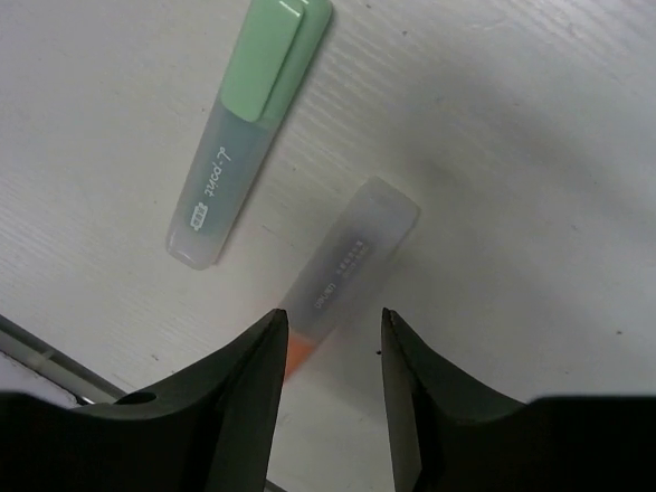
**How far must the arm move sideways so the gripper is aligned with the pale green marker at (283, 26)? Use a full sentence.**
The left/right gap between the gripper fingers and the pale green marker at (283, 26) measures 16 mm to the left.

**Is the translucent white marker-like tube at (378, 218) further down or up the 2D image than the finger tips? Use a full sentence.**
The translucent white marker-like tube at (378, 218) is further up in the 2D image.

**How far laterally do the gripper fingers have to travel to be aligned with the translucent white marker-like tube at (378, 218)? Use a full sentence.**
To line the gripper up with the translucent white marker-like tube at (378, 218), it needs to move 16 mm to the right.

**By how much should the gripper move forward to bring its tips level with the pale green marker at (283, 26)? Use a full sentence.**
Moving straight along its axis, the tool tip reaches the level of the pale green marker at (283, 26) after 62 mm.

